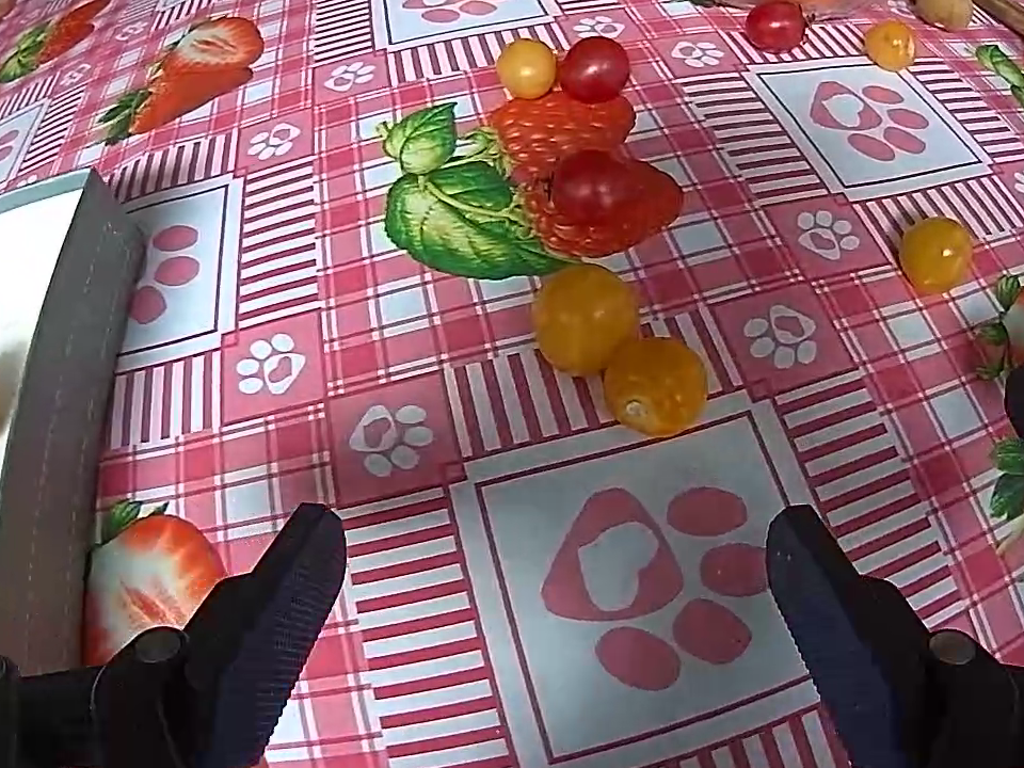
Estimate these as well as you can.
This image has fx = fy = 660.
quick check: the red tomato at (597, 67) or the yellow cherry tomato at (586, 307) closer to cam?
the yellow cherry tomato

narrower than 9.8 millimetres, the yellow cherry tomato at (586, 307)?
no

